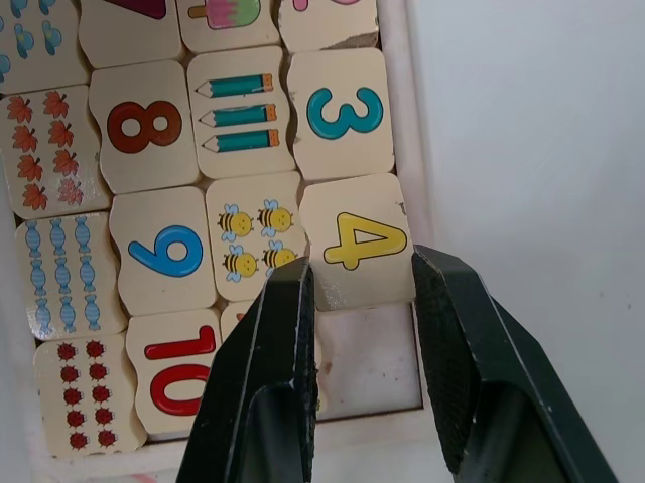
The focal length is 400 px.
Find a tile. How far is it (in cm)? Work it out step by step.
Location: (139, 108)
Edges: (133, 65), (151, 188)
Span in the image = √((151 − 133)² + (188 − 65)²) = 124 px
Real span ≈ 3.5 cm
Distance = focal length × real span ÷ span in the image = 400 × 3.5 ÷ 124 = 11.3 cm
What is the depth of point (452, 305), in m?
0.071
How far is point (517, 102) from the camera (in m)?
0.113
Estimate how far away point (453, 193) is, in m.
0.114
